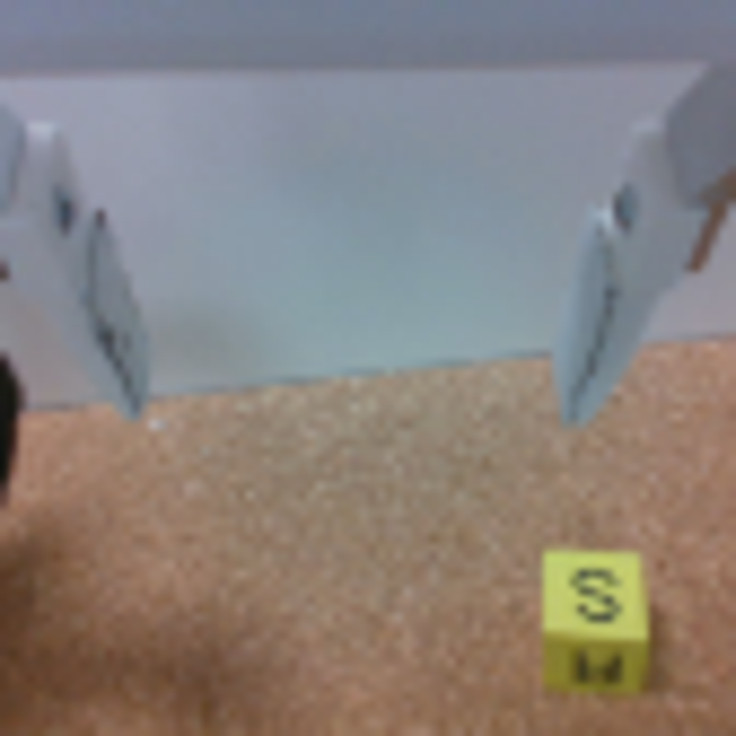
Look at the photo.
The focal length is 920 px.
[INFO] measured distance pixel (302, 83) to the yellow cube at (600, 608): 26 cm.
[INFO] range to pixel (573, 556): 32 cm.
[INFO] pixel (521, 328) depth estimate: 44 cm.
